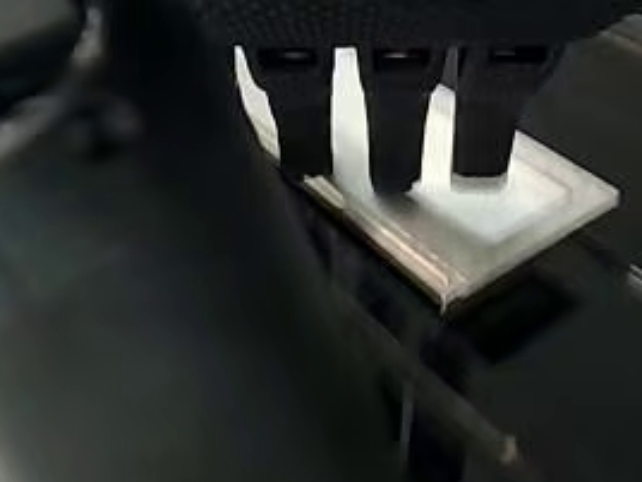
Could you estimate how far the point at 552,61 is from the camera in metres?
0.10

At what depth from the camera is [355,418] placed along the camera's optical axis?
65 millimetres

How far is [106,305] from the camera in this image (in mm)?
54

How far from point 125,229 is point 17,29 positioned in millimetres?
15

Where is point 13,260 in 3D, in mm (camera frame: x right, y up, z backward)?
(-22, -1, -52)

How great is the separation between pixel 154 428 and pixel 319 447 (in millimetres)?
14

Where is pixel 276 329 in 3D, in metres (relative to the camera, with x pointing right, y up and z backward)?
(-0.004, -0.007, -0.059)

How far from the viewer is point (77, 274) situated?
0.05 meters

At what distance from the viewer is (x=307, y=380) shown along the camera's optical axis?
6.1cm

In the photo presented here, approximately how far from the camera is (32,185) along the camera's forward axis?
2.01 inches

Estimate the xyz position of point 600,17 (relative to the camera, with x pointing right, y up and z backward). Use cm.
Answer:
(2.6, 2.1, -6.7)

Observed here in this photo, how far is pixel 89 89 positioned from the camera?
5.1 centimetres

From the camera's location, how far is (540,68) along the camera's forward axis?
0.11 meters

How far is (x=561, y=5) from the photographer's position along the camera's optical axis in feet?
0.21
